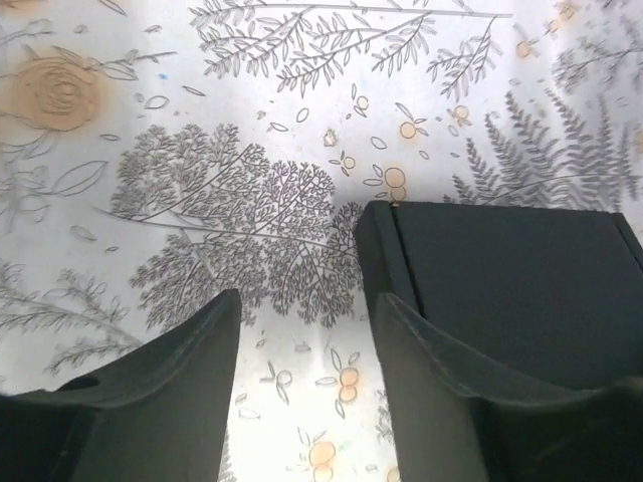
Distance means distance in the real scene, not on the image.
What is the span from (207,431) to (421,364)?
0.07 m

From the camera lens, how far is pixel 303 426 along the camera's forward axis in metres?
0.19

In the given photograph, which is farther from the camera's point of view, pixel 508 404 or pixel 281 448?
pixel 281 448

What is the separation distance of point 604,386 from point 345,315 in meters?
0.10

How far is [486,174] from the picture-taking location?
0.740ft

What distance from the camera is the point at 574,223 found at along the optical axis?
0.20 m

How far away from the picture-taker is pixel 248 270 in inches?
7.11

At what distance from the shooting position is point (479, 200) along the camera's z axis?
22.5 centimetres

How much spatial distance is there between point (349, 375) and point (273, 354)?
0.04 meters

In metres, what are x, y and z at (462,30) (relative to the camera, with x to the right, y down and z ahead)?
(0.071, -0.106, 0.217)

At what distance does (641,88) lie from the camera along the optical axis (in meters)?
0.27

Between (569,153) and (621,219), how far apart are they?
58 mm

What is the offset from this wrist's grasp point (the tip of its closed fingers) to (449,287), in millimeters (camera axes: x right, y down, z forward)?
(52, -3, 13)

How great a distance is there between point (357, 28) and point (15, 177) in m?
0.15

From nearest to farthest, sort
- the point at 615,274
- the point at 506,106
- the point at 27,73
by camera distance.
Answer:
the point at 27,73 < the point at 615,274 < the point at 506,106

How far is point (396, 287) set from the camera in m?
0.16

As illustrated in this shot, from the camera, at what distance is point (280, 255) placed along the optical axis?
0.609 ft

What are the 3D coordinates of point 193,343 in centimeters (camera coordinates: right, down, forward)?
(-3.4, 2.7, 11.4)

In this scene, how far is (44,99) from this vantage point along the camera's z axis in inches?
5.96

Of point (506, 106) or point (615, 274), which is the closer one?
point (615, 274)

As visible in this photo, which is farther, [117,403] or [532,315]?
[532,315]

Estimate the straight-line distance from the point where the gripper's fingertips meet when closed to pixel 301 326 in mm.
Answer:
45

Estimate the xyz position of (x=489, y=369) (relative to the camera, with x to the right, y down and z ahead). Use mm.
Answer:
(32, 25, 83)

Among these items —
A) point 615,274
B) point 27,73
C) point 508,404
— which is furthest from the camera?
point 615,274

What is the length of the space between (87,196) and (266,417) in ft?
0.38

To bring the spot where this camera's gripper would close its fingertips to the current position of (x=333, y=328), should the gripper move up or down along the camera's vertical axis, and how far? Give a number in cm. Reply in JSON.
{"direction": "down", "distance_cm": 1.9}

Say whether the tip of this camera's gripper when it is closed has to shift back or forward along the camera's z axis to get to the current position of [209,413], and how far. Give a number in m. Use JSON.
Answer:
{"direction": "back", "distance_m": 0.020}
